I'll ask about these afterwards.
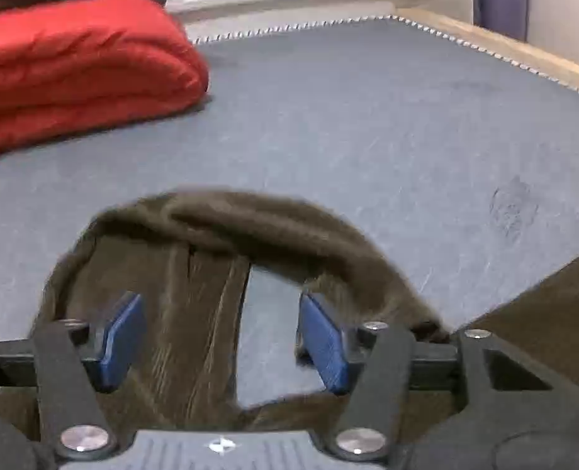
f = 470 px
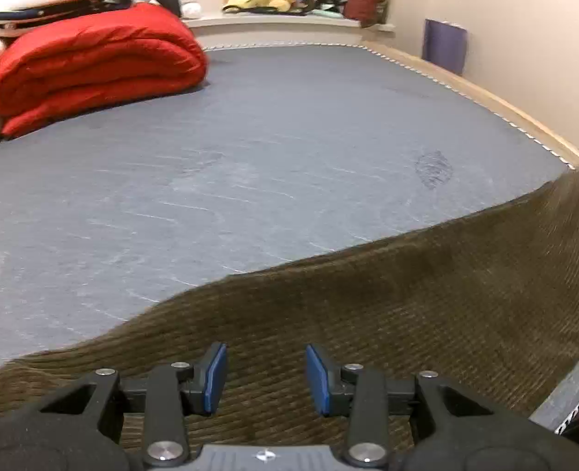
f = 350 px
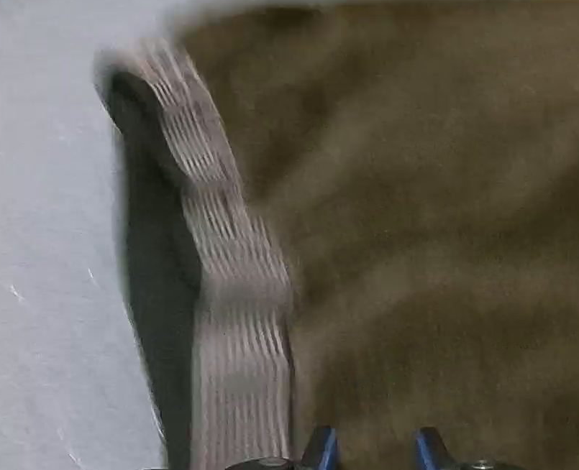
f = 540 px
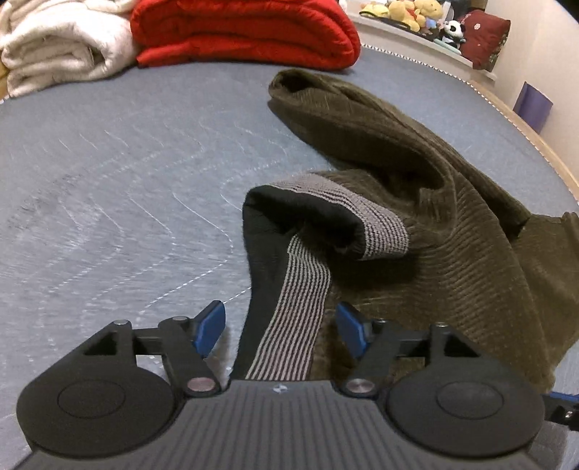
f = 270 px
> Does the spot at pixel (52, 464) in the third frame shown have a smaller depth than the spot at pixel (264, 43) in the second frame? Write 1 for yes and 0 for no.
1
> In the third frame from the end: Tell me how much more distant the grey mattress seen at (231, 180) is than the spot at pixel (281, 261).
11.7 cm
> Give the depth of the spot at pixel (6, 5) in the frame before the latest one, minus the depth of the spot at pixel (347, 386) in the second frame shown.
47.3 cm
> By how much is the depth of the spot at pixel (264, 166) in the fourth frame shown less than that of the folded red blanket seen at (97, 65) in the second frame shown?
33.2 cm
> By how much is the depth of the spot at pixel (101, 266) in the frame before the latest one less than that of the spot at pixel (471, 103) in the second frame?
61.3 cm
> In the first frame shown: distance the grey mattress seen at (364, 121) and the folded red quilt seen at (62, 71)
53.6 cm
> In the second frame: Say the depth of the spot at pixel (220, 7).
141.2 cm
